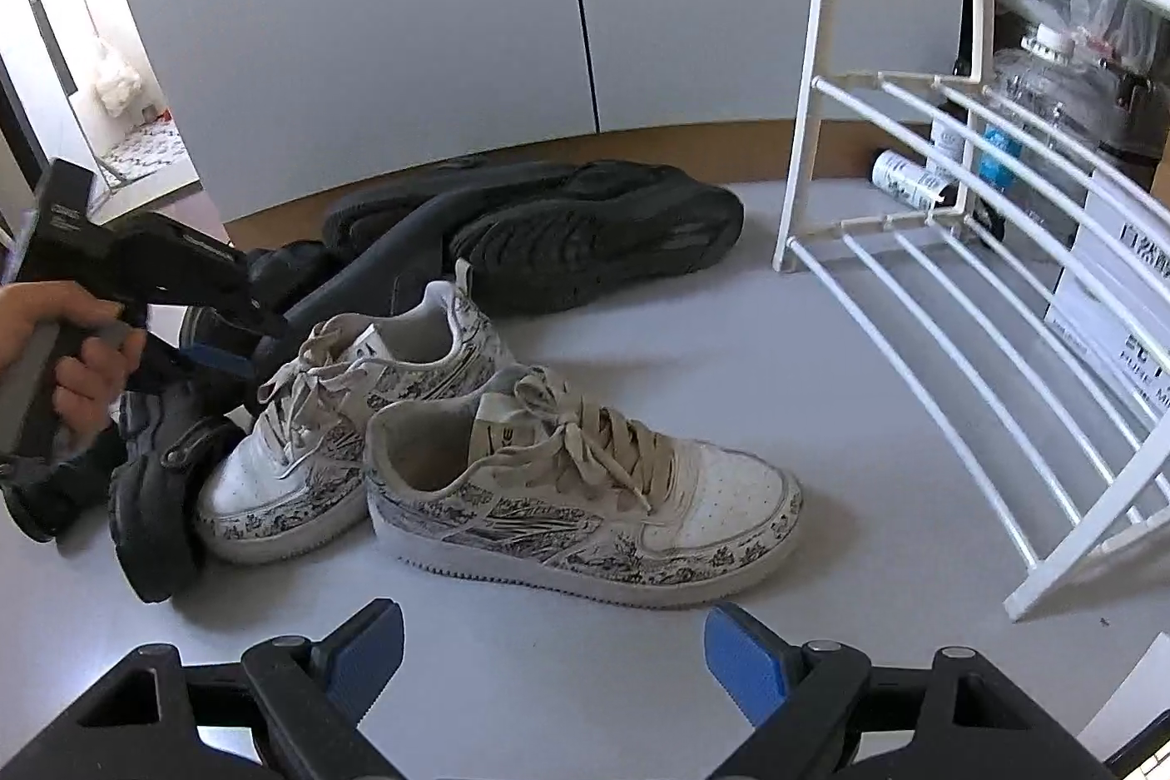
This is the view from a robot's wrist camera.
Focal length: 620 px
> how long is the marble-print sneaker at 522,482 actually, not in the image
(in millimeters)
269 millimeters
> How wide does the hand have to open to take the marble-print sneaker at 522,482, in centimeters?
12.0 centimeters
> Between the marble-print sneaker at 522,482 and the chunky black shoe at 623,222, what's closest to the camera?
the marble-print sneaker
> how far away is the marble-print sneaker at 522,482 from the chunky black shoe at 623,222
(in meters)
0.307 meters
